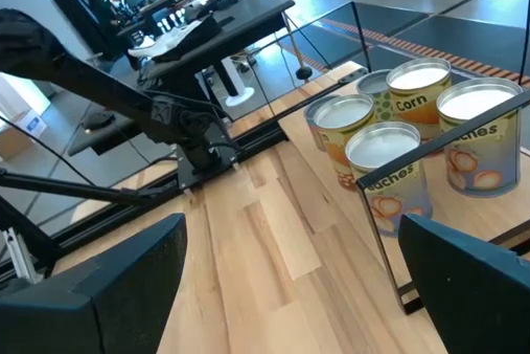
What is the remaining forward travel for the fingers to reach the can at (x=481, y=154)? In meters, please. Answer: About 0.202 m.
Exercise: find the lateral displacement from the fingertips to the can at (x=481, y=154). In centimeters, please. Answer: I'd say 18.9 cm right.
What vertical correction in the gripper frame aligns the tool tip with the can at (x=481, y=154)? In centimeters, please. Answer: You'd move 4.2 cm down.
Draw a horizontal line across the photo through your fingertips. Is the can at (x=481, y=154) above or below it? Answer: The can at (x=481, y=154) appears above the fingertips in the photo.
